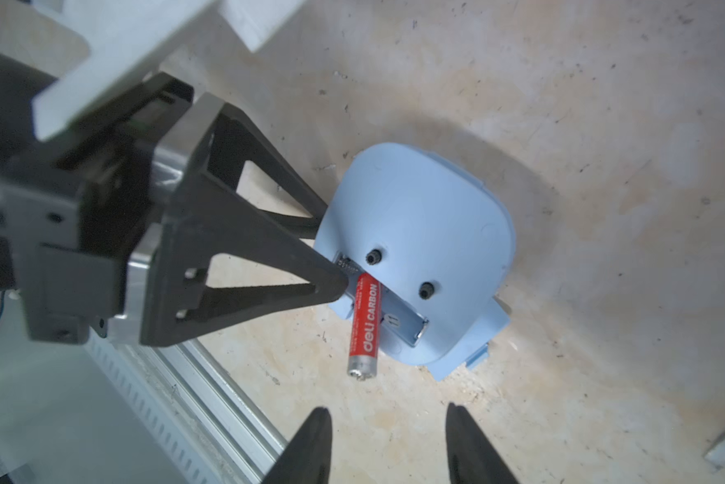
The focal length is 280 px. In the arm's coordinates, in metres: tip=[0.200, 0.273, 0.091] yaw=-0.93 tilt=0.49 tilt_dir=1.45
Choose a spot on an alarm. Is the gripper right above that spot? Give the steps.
Alarm: at (418, 212)
Going straight down, the gripper lands at: (423, 352)
Error right in the picture ~ -0.003 m
Error up in the picture ~ 0.063 m
Picture right, in the arm's axes = (cos(yaw), sin(yaw)) = (cos(-0.93), sin(-0.93)) = (0.598, -0.802)
Picture up, in the arm's axes = (-sin(yaw), cos(yaw)) = (0.802, 0.598)
Move = error right * picture right + error up * picture up = -0.003 * (0.598, -0.802) + 0.063 * (0.802, 0.598) = (0.049, 0.040) m
Target = tip + move = (0.200, 0.273) + (0.049, 0.040) = (0.249, 0.313) m
Length of the move = sqrt(0.049**2 + 0.040**2) = 0.063 m
Lined up (within 0.02 m)? 0.063 >= 0.02, so no
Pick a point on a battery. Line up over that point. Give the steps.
Battery: at (365, 325)
Going straight down, the gripper lands at: (423, 352)
Error right in the picture ~ -0.024 m
Error up in the picture ~ 0.014 m
Picture right, in the arm's axes = (cos(yaw), sin(yaw)) = (cos(-0.93), sin(-0.93)) = (0.598, -0.802)
Picture up, in the arm's axes = (-sin(yaw), cos(yaw)) = (0.802, 0.598)
Move = error right * picture right + error up * picture up = -0.024 * (0.598, -0.802) + 0.014 * (0.802, 0.598) = (-0.003, 0.028) m
Target = tip + move = (0.200, 0.273) + (-0.003, 0.028) = (0.197, 0.301) m
Length of the move = sqrt((-0.003)**2 + 0.028**2) = 0.028 m
Already lined up (within 0.02 m)? 0.028 >= 0.02, so no
